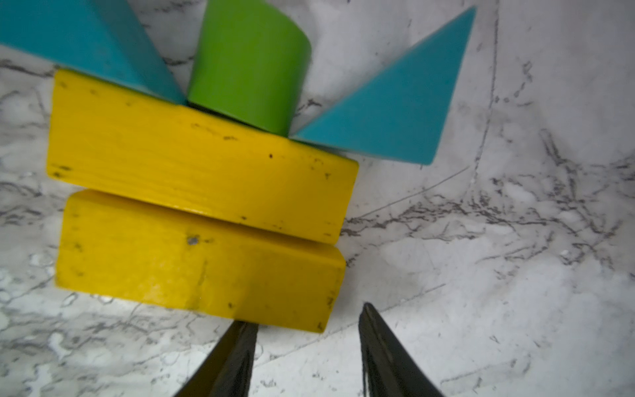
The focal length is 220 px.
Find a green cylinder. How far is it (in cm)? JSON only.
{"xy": [252, 60], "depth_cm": 6.3}
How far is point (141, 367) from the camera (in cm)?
9.3
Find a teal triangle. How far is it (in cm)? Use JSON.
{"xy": [387, 123], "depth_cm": 6.0}
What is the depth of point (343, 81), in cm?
8.4
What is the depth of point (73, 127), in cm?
6.1
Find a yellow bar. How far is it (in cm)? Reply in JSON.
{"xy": [142, 148], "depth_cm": 6.5}
